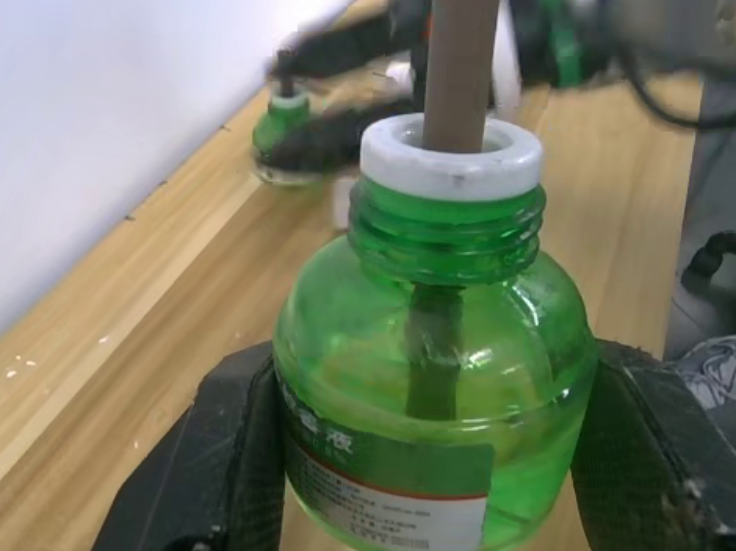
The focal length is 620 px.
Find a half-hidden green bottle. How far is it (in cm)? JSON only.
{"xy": [437, 490], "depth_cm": 7.2}
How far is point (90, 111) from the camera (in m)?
0.30
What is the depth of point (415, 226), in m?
0.07
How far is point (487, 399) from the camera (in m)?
0.07
